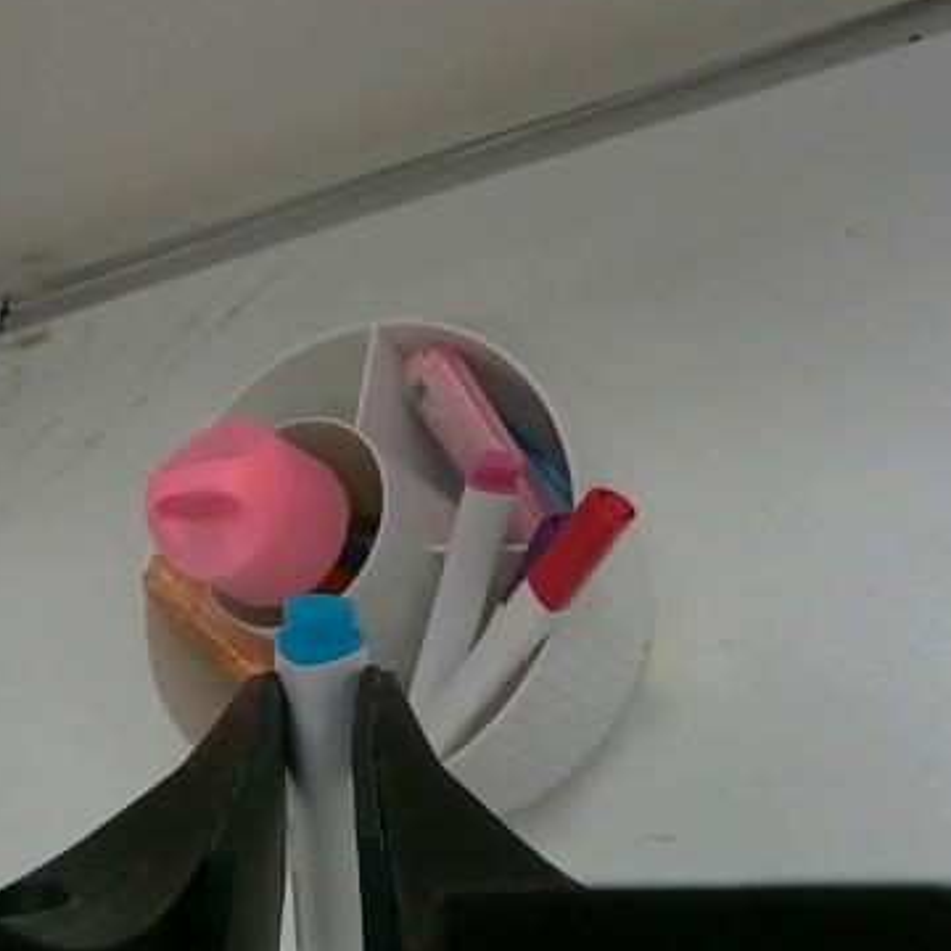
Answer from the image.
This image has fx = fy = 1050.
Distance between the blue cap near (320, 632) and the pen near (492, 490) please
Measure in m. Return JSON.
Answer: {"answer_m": 0.125}
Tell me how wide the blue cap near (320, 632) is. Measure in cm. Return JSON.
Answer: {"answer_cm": 1.1}
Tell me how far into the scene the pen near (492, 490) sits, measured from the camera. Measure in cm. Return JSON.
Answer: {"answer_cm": 25.7}
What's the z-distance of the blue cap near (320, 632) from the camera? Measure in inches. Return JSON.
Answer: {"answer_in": 5.5}
